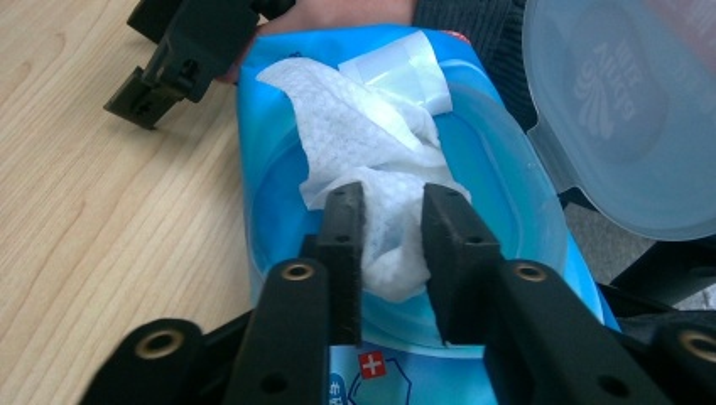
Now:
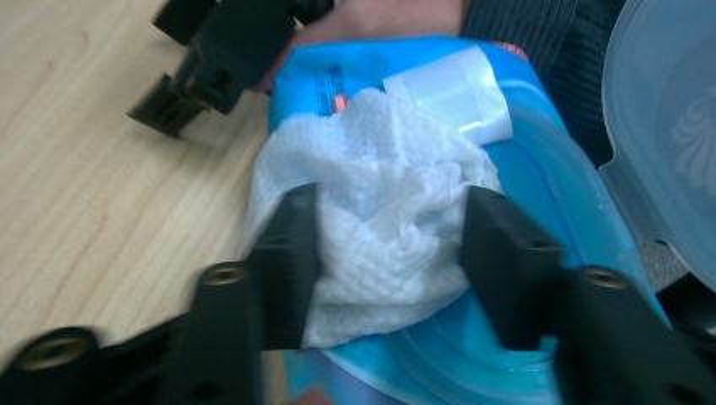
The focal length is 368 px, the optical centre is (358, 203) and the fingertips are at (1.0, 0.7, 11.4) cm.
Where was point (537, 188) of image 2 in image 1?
[475, 152]
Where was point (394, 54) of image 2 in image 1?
[349, 41]
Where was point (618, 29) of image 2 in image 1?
[531, 0]
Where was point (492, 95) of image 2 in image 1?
[432, 72]
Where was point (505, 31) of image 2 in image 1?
[451, 19]
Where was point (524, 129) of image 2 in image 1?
[462, 101]
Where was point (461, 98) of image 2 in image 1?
[407, 78]
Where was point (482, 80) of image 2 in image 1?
[424, 60]
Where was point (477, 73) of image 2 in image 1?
[420, 54]
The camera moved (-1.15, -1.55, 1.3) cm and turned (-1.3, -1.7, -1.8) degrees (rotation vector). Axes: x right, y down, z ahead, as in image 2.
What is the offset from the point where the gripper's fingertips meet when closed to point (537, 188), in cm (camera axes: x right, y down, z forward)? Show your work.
In image 1: (475, 152)
Lens distortion: small
Corrected for the turn = (475, 152) rotated by (1.3, 1.7, 1.8) degrees = (489, 147)
Disparity in x = 489 - 537 = -48 px
Pixels from centre = 489 - 358 = 131 px
Depth = (focal length * move right - pixels from centre * move ahead) / disparity = (368 * (-1.15) - 131 * 1.3) / (-48) = (-423.2 - 170.3) / (-48) = -593.5 / (-48) = 12.4 cm
Right of the camera = (x - centre x) * depth / focal length = (537 - 358) * 12.4 / 368 = 6.0 cm
Down from the camera = (y - centre y) * depth / focal length = (188 - 203) * 12.4 / 368 = -0.5 cm
Offset = (right, down, depth) - fingertips = (6.0, -0.5, 12.4) - (1.0, 0.7, 11.4) = (5.0, -1.2, 1.0) cm
Between the fingers? no
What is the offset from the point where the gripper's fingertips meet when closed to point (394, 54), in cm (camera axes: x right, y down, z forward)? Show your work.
In image 1: (349, 41)
Lens distortion: small
Corrected for the turn = (349, 41) rotated by (1.3, 1.7, 1.8) degrees = (365, 31)
Disparity in x = 365 - 394 = -29 px
Pixels from centre = 365 - 358 = 7 px
Depth = (focal length * move right - pixels from centre * move ahead) / disparity = (368 * (-1.15) - 7 * 1.3) / (-29) = (-423.2 - 9.1) / (-29) = -432.3 / (-29) = 14.9 cm
Right of the camera = (x - centre x) * depth / focal length = (394 - 358) * 14.9 / 368 = 1.5 cm
Down from the camera = (y - centre y) * depth / focal length = (54 - 203) * 14.9 / 368 = -6.0 cm
Offset = (right, down, depth) - fingertips = (1.5, -6.0, 14.9) - (1.0, 0.7, 11.4) = (0.5, -6.7, 3.5) cm
Between the fingers? no
